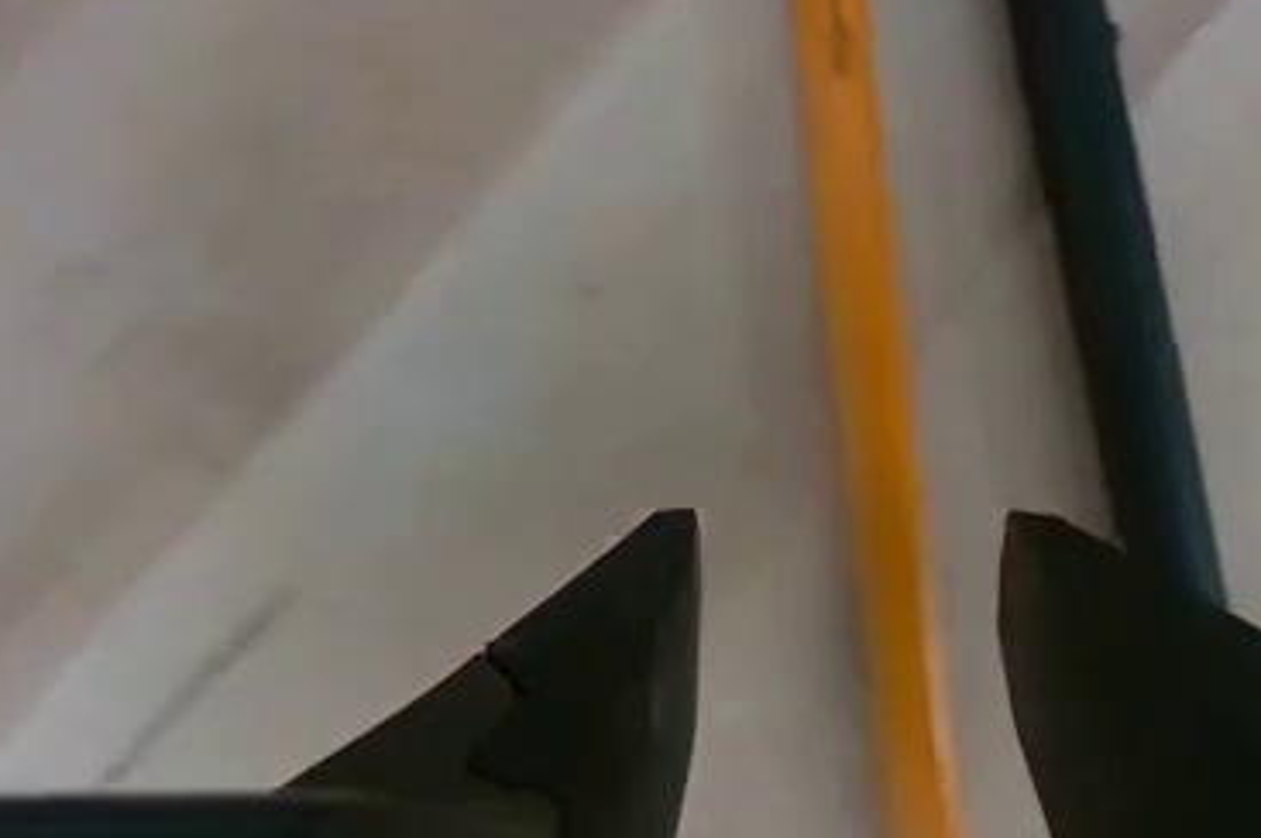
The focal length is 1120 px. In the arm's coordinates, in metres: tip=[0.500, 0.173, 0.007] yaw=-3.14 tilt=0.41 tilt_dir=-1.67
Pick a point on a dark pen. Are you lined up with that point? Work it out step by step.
Dark pen: at (1097, 214)
Where the gripper would land: (862, 555)
Error right in the picture ~ 0.023 m
Error up in the picture ~ 0.036 m
Picture right, in the arm's axes = (cos(yaw), sin(yaw)) = (cos(-3.14), sin(-3.14)) = (-1.000, -0.002)
Picture up, in the arm's axes = (-sin(yaw), cos(yaw)) = (0.002, -1.000)
Move = error right * picture right + error up * picture up = 0.023 * (-1.000, -0.002) + 0.036 * (0.002, -1.000) = (-0.023, -0.036) m
Goal = tip + move = (0.500, 0.173) + (-0.023, -0.036) = (0.477, 0.137) m
Length of the move = sqrt((-0.023)**2 + (-0.036)**2) = 0.043 m
Lined up (within 0.02 m)? 0.043 >= 0.02, so no
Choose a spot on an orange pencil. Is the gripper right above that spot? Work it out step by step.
Orange pencil: at (853, 355)
Where the gripper would land: (862, 555)
Error right in the picture ~ -0.002 m
Error up in the picture ~ 0.021 m
Picture right, in the arm's axes = (cos(yaw), sin(yaw)) = (cos(-3.14), sin(-3.14)) = (-1.000, -0.002)
Picture up, in the arm's axes = (-sin(yaw), cos(yaw)) = (0.002, -1.000)
Move = error right * picture right + error up * picture up = -0.002 * (-1.000, -0.002) + 0.021 * (0.002, -1.000) = (0.002, -0.021) m
Goal = tip + move = (0.500, 0.173) + (0.002, -0.021) = (0.502, 0.152) m
Length of the move = sqrt(0.002**2 + (-0.021)**2) = 0.021 m
Lined up (within 0.02 m)? 0.021 >= 0.02, so no
